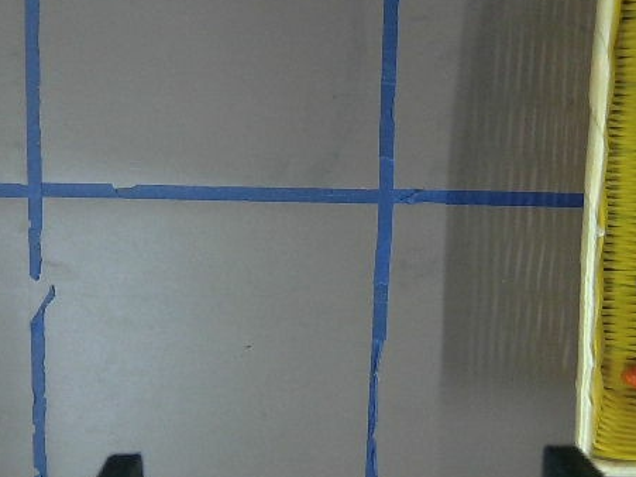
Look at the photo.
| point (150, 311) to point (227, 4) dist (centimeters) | 21.7 |
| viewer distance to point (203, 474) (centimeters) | 47.5 |
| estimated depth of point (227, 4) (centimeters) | 43.2 |
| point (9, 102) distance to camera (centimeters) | 43.9 |
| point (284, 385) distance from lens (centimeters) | 46.8 |
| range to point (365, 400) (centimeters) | 47.0 |
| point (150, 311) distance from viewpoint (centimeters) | 45.9 |
